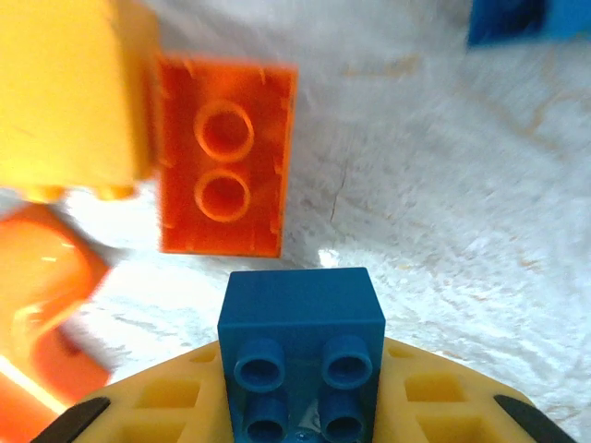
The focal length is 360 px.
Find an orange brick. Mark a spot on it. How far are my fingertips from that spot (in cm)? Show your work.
Where the fingertips would meet: pixel (300, 358), depth ≈ 9.3 cm
Orange brick: pixel (224, 111), depth ≈ 8.5 cm
Forward = object depth − fingertip depth = 8.5 − 9.3 = -0.8 cm
Right of the fingertips ≈ -1.8 cm
Down from the fingertips ≈ -6.2 cm
Distance = √(forward² + right² + down²) = √((-0.8)² + (-1.8)² + (-6.2)²) = 6.5 cm
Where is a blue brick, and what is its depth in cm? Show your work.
Pixel: (300, 332)
Opposite edges: (222, 355), (380, 355)
Span in the image = 380 − 222 = 158 px
Physical span ≈ 3.1 cm
Distance = focal length × physical span ÷ span in the image = 360 × 3.1 ÷ 158 = 7.1 cm
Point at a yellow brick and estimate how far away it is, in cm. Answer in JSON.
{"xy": [77, 57], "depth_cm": 6.8}
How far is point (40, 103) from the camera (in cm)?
7.0
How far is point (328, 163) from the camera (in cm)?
11.2
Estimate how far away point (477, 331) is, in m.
0.14
